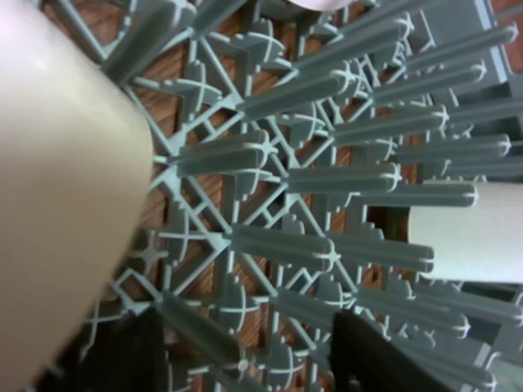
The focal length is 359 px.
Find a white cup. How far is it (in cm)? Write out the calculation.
Pixel: (493, 238)
Endpoints: (497, 283), (500, 183)
Apparent size = √((500 − 497)² + (283 − 183)²) = 100 px
Actual size ≈ 6.5 cm
Depth = focal length × actual size ÷ apparent size = 359 × 6.5 ÷ 100 = 23.3 cm
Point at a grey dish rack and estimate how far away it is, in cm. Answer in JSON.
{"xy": [316, 175], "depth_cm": 20.4}
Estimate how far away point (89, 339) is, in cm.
16.5
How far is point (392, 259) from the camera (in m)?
0.20
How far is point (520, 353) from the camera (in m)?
0.28
